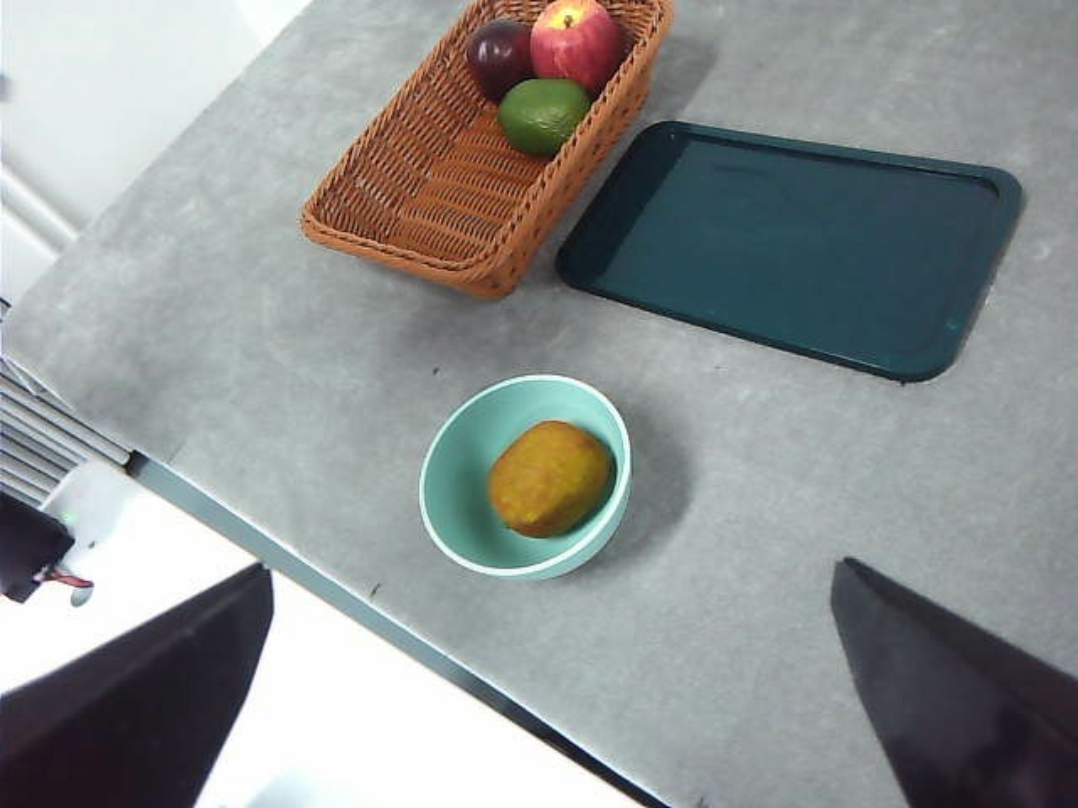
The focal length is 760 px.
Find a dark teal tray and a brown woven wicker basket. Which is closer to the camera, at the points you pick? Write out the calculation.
Dark teal tray: pixel (848, 256), depth ~ 47.6 cm
Brown woven wicker basket: pixel (432, 197), depth ~ 62.0 cm
Depths: 47.6 < 62.0
Answer: dark teal tray
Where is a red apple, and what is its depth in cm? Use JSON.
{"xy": [575, 32], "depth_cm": 56.2}
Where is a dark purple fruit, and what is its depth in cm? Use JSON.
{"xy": [499, 46], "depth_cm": 59.7}
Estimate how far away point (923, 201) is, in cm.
48.0
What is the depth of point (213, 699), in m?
0.10
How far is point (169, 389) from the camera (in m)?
0.61
